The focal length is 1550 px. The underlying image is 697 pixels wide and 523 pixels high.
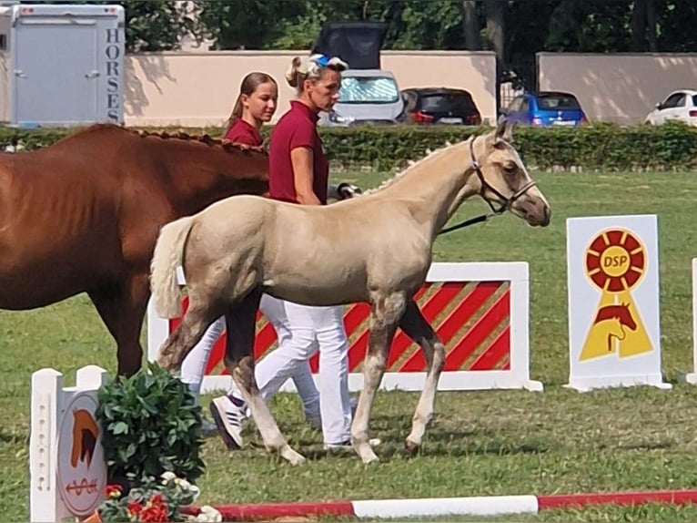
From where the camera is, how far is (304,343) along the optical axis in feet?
28.1

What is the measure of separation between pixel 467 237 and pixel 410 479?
11144 mm

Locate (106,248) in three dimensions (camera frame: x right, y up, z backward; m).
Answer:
(-1.34, 0.07, -8.60)

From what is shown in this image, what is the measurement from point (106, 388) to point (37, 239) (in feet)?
8.81

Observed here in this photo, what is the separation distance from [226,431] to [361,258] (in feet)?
4.51

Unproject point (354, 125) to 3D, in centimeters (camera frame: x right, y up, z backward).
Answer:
(11, 262, -2991)

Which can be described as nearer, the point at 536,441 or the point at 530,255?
the point at 536,441

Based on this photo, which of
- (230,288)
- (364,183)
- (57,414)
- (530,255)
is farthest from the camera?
(364,183)

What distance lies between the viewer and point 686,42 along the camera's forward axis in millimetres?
49688

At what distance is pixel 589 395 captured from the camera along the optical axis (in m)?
10.7

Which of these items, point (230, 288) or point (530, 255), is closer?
point (230, 288)

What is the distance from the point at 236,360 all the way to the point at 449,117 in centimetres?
3113

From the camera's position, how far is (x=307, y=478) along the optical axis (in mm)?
7641

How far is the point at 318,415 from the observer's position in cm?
913

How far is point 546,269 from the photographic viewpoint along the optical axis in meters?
16.1

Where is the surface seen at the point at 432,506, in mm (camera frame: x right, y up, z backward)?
(353, -1025, -6508)

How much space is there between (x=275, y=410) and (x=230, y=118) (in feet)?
6.51

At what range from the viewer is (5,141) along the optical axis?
25.5m

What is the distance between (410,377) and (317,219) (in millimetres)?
3396

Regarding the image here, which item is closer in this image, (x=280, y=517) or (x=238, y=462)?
(x=280, y=517)

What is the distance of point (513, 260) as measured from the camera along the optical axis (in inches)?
648

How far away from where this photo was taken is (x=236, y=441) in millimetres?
8500

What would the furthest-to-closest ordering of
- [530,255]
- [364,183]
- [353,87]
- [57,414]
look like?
[353,87]
[364,183]
[530,255]
[57,414]
